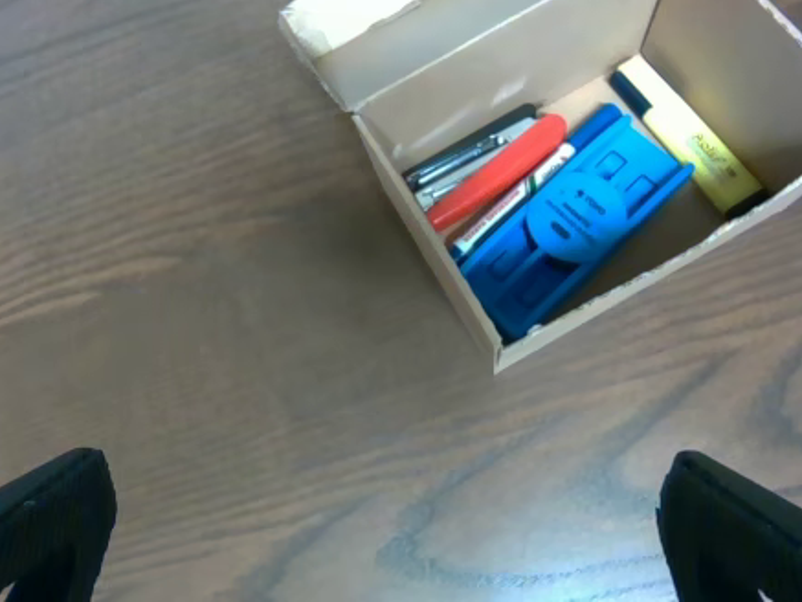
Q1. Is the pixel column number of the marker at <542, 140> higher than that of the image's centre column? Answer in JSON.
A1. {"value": "yes"}

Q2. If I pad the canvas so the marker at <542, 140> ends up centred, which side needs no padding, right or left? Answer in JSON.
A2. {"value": "left"}

